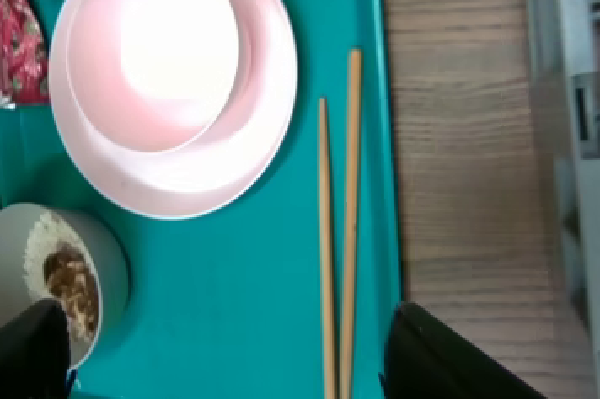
### Would a gripper entering from the right border of the photo reach the red wrapper seen at (10, 41) sooner than one entering from the left border?
No.

### Sweeping your gaze down the frame from its upper edge, which would you notice first, the red wrapper seen at (10, 41) or the wooden chopstick seen at (324, 135)?
The red wrapper.

### A gripper sweeps horizontally across the image from the right edge to the left edge. Which does it pass first, the wooden chopstick seen at (324, 135) or the red wrapper seen at (10, 41)?
The wooden chopstick.

